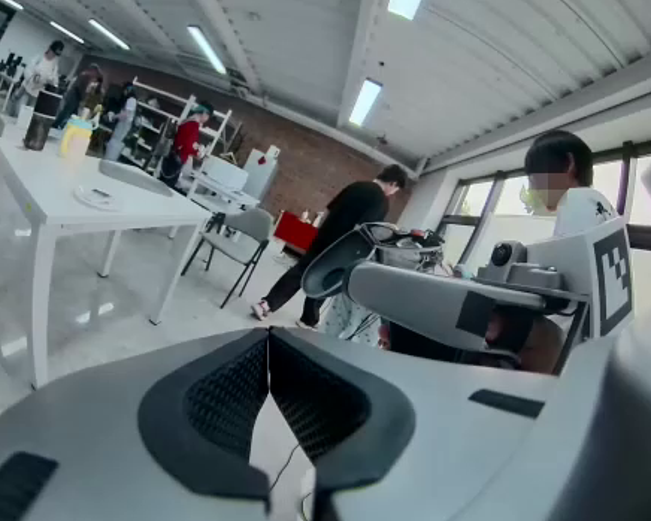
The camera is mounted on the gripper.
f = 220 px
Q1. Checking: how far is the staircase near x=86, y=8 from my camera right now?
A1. No staircase in view, so I can't say.

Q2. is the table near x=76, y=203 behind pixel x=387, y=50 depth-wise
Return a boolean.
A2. False

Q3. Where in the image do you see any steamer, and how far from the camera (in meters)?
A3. The camera can't see the steamer from here.

